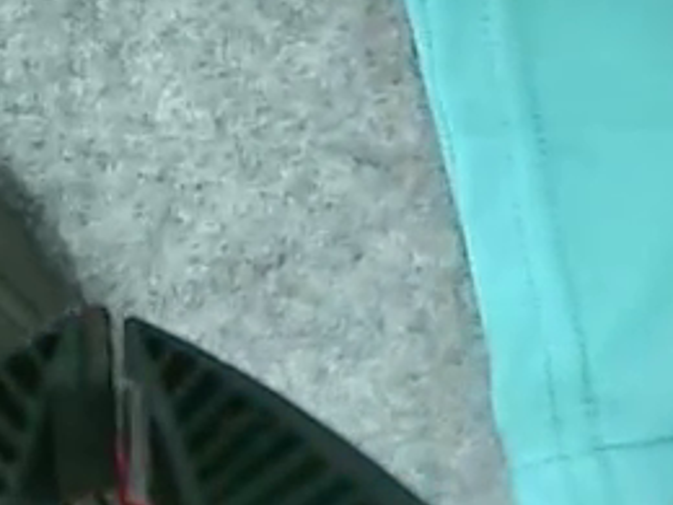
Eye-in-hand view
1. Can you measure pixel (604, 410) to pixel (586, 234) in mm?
35 millimetres.
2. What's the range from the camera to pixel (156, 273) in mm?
236 millimetres.
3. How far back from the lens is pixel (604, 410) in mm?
235 millimetres.
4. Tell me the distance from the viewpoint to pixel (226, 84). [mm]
226 millimetres.
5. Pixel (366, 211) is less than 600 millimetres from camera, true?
Yes.
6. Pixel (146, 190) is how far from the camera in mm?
231 millimetres.
